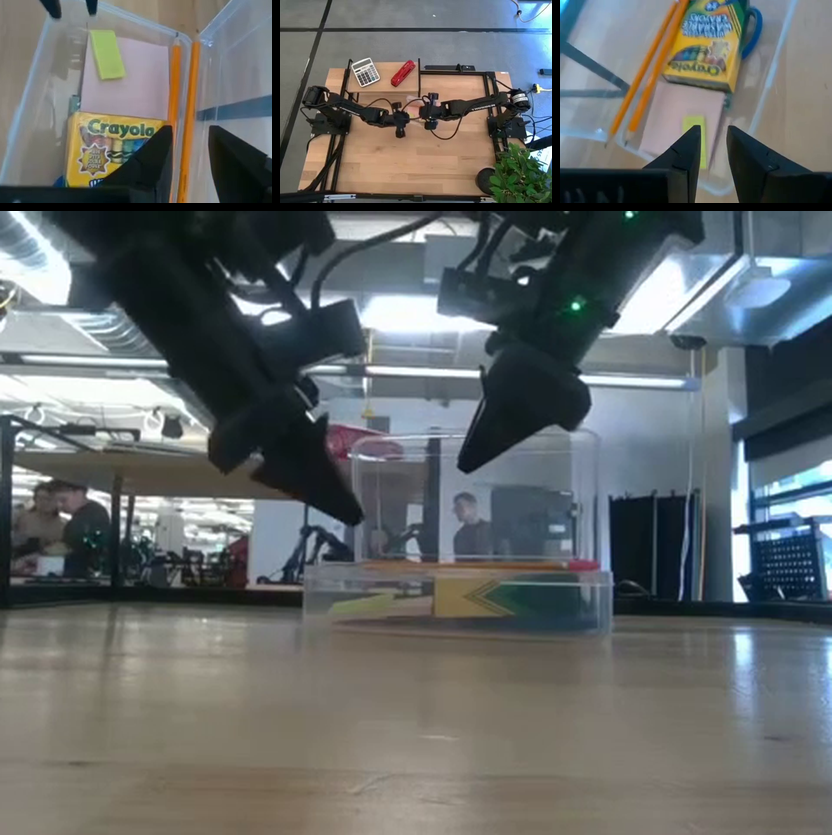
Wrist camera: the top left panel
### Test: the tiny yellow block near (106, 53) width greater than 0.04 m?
no

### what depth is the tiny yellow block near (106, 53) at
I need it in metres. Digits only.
0.222

